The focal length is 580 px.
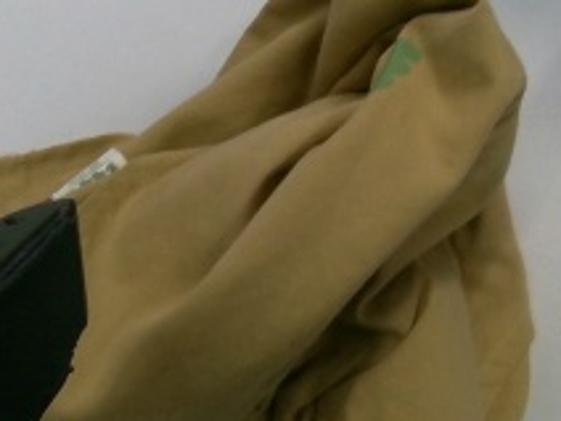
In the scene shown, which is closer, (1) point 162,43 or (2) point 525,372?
(2) point 525,372

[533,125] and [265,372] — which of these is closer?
[265,372]

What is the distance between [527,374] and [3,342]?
19.5cm

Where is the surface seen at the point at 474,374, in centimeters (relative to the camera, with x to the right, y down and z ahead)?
(5.8, 4.9, 17.3)

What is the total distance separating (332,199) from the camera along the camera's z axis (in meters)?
0.123

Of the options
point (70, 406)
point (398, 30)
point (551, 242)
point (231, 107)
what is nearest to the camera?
point (70, 406)

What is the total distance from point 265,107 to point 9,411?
0.427 feet

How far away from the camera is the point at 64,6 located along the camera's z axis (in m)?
0.305

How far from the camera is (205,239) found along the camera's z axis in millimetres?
141

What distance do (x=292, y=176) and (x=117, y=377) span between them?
58mm

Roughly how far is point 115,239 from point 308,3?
0.320 feet

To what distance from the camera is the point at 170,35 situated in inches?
11.72

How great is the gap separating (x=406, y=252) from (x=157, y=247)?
6.4 centimetres

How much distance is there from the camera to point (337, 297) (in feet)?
0.402

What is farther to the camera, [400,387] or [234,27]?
[234,27]

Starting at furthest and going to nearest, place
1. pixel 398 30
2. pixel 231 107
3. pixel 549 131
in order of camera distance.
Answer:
pixel 549 131, pixel 231 107, pixel 398 30

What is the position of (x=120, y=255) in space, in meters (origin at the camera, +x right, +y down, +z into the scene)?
(-0.043, 0.012, 0.152)

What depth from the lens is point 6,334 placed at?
71 mm

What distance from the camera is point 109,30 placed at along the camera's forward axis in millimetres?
297

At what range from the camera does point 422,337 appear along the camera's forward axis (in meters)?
0.160

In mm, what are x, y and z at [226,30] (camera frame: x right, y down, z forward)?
(-29, -95, 300)

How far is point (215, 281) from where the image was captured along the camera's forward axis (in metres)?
0.122
